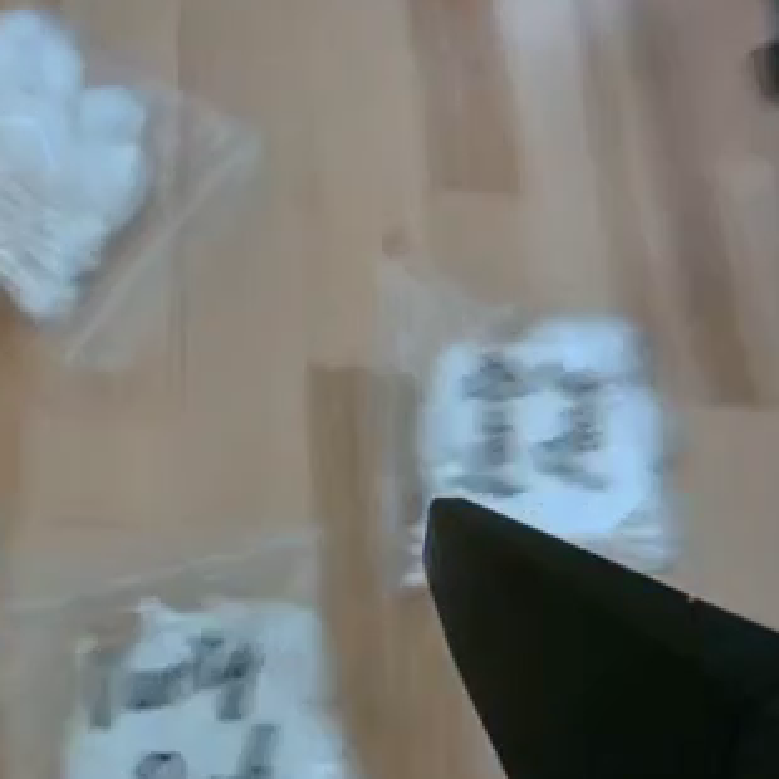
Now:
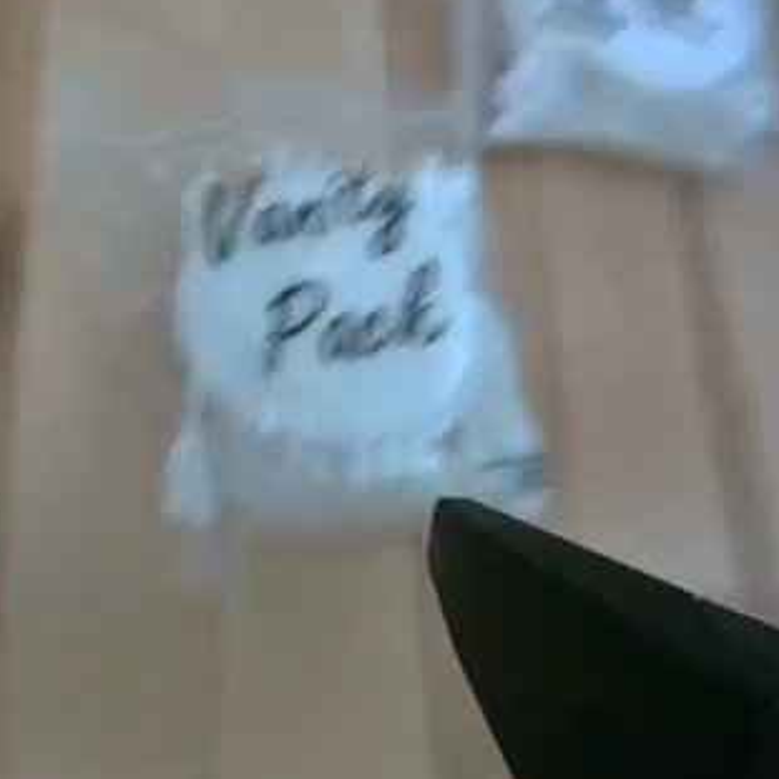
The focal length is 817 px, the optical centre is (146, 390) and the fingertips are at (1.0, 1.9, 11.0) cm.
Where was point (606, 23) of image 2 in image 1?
[506, 487]
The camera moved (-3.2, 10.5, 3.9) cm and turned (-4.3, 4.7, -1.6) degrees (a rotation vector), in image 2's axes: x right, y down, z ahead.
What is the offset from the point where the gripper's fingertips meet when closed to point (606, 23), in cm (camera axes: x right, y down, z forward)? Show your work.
In image 1: (506, 487)
Lens distortion: small
Without the rotation = (506, 487) rotated by (4.3, -4.7, 1.6) degrees = (425, 432)
Disparity in y = 432 − 23 = 409 px
Pixels from centre = 432 − 390 = 42 px
Depth = (focal length × move down − pixels from centre × move ahead) / disparity = (817 × 10.5 − 42 × 3.9) / 409 = (8578.5 − 163.8) / 409 = 8414.7 / 409 = 20.6 cm
Right of the camera ≈ 11.8 cm
Down from the camera ≈ -9.4 cm
Offset = (right, down, depth) − fingertips = (11.8, -9.4, 20.6) − (1.0, 1.9, 11.0) = (10.8, -11.3, 9.6) cm
Would closing now pinch that exact spot? no
